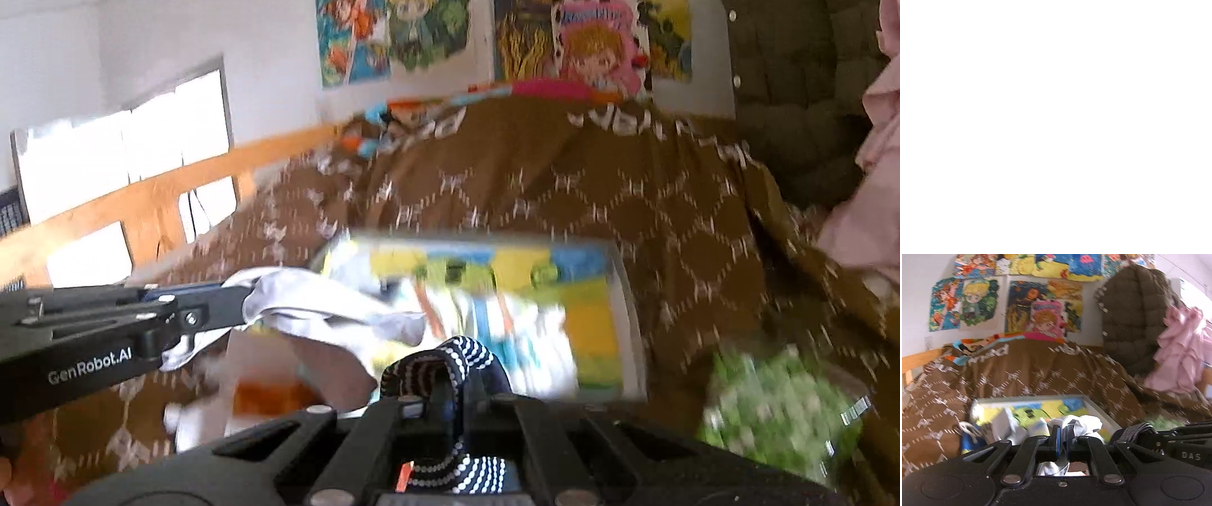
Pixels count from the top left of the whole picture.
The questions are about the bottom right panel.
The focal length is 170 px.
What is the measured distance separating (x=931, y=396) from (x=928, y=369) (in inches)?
9.62

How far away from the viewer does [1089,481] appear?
0.057 m

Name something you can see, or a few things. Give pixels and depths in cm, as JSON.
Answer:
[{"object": "brown blanket", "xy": [1038, 377], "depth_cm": 59.5}]

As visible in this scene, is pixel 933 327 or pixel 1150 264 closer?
pixel 933 327

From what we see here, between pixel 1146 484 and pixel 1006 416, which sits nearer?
pixel 1146 484

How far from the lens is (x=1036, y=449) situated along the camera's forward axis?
0.088 m

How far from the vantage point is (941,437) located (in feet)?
0.811

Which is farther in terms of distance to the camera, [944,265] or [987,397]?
[944,265]

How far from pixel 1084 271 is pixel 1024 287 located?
17.48 inches

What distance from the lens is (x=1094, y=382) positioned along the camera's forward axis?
615mm

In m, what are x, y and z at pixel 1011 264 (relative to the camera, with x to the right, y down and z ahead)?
(-0.309, -0.776, 0.929)

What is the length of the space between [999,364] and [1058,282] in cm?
78.2

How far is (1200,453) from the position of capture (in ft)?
0.276

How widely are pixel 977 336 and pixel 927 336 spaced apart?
0.388 m

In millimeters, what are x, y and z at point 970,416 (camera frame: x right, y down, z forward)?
(-205, 84, 365)

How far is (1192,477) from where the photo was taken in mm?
45

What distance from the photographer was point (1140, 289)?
0.738 meters

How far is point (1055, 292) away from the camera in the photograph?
41.57 inches
